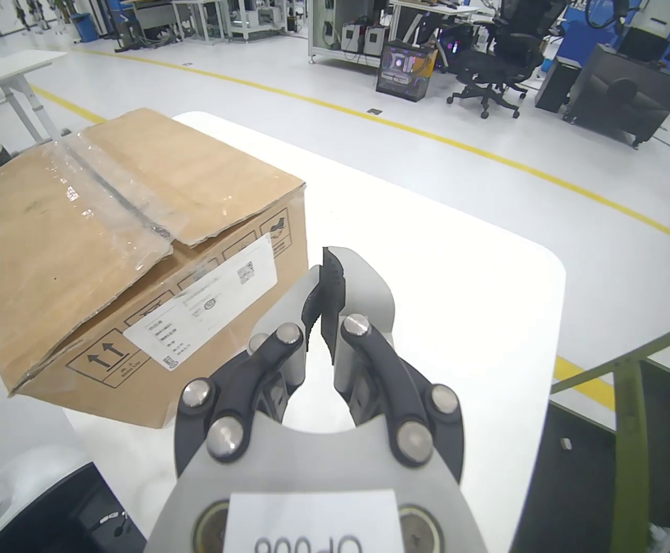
The front-to-back separation from pixel (336,254) back to pixel (199,181) is 0.11 m.
Measured from the camera, pixel (466,73) is 2.27 m away.
From the lens, pixel (76,119) is about 2.11 m away.
Comparing pixel (223,116) and pixel (352,196), the more distant object is pixel (223,116).
From where the picture was taken, pixel (274,431) is about 0.06 m away.
Measured in 3D, the distance from pixel (223,116) to pixel (76,119) is 1.36 m.
